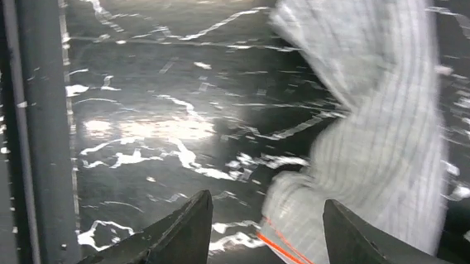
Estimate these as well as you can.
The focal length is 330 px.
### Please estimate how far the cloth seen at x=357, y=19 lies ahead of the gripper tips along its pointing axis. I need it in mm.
Roughly 102 millimetres.

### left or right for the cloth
Right for the cloth.

